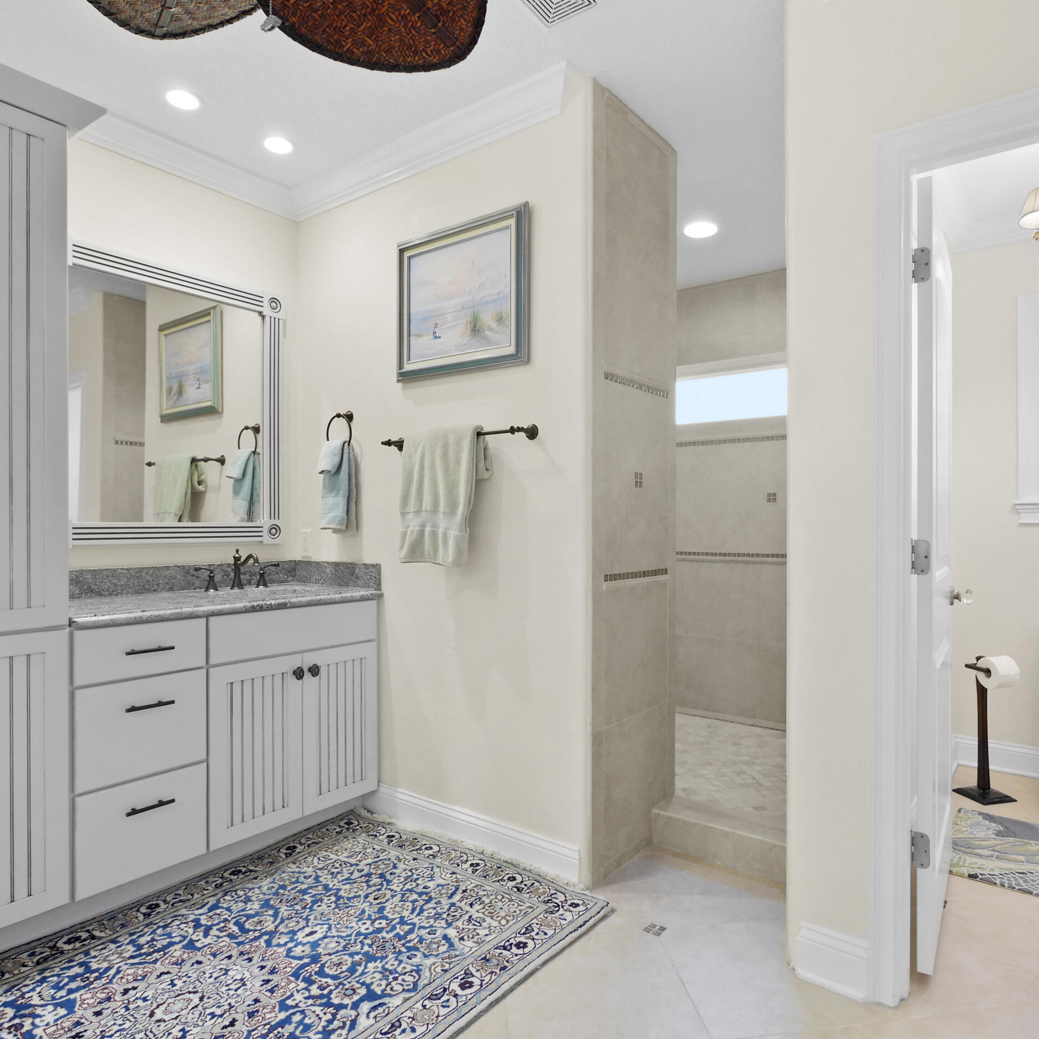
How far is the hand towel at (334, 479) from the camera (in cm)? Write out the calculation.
Endpoints: (336, 440), (337, 530)
Physical size ≈ 36.1 cm
Size in the image = √((337 − 336)² + (530 − 440)²) = 90 px
Focal length ≈ 670 px
Distance = focal length × physical size ÷ size in the image = 670 × 36.1 ÷ 90 = 268.7 cm
